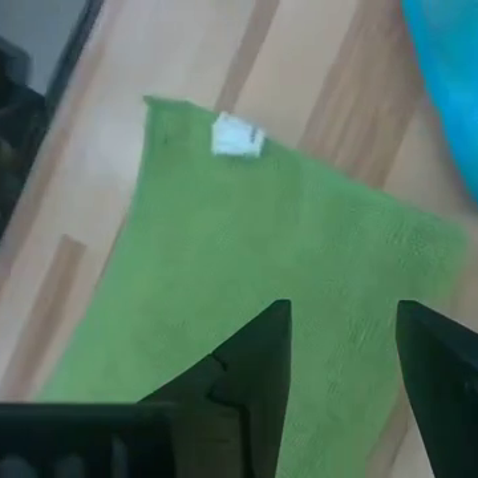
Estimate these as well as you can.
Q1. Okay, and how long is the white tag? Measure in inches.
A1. 1

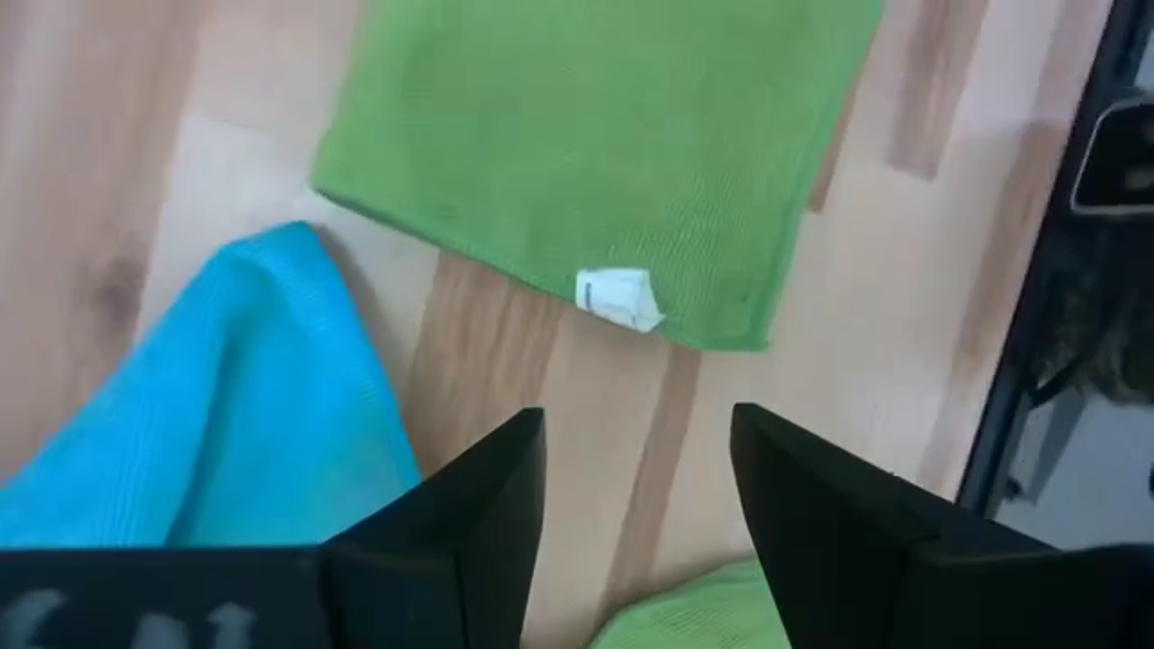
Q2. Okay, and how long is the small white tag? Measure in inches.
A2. 1

